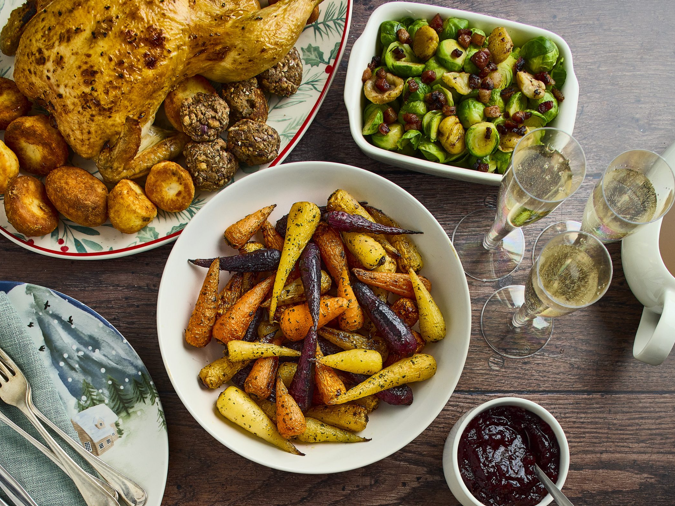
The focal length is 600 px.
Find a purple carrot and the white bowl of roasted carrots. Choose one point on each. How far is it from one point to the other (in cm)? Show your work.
Purple carrot: at (361, 224), depth ≈ 44.5 cm
White bowl of roasted carrots: at (314, 317), depth ≈ 42.9 cm
Difference across the image ≈ 7.6 cm
Depth difference = 44.5 - 42.9 = 1.6 cm
Total distance = sqrt(difference across the image^2 + depth difference^2) = sqrt(7.6^2 + 1.6^2) = 7.8 cm
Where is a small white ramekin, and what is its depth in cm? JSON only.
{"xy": [456, 473], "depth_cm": 43.8}
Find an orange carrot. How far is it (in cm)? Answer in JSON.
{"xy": [339, 274], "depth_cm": 45.4}
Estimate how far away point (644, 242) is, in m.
0.48
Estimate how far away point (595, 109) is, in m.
0.53
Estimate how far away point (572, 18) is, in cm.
53.2
